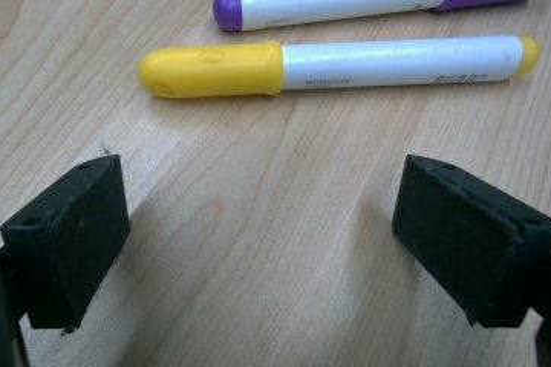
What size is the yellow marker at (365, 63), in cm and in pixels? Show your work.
True span ≈ 13.3 cm
Endpoints: (138, 73), (537, 57)
Span in the image = √((537 − 138)² + (73 − 57)²) = 399 px
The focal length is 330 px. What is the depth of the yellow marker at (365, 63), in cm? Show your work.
Distance from the camera = focal length × true span ÷ span in the image = 330 × 13.3 ÷ 399 = 11.0 cm
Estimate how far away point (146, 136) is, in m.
0.112
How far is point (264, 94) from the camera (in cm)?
11.9
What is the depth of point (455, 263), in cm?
6.4
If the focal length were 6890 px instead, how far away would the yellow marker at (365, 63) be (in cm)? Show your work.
Distance from the camera = focal length × true span ÷ span in the image = 6890 × 13.3 ÷ 399 = 229.7 cm
